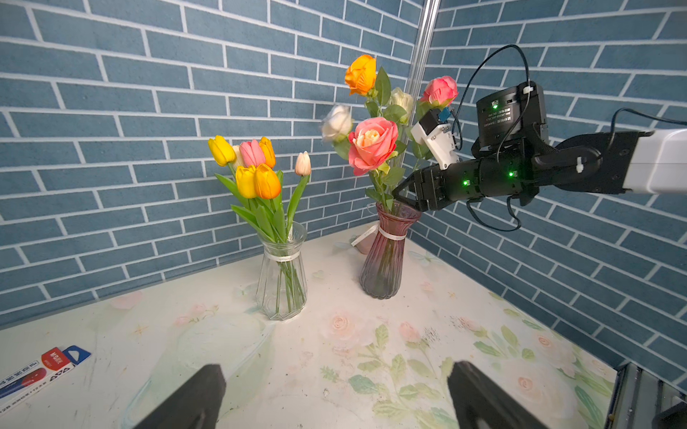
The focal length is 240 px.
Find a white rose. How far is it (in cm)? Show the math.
Location: (337, 124)
Edges: (321, 124), (352, 120)
Span in the image = sqrt((352 - 321)^2 + (124 - 120)^2) = 31 px
Actual span ≈ 5.0 cm
Distance from the camera = focal length * actual span / span in the image = 240 * 5.0 / 31 = 38.7 cm
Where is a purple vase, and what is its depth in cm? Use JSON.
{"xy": [383, 269], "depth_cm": 56.4}
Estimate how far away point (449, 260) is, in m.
0.818
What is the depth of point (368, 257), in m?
0.588
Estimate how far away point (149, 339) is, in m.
0.442
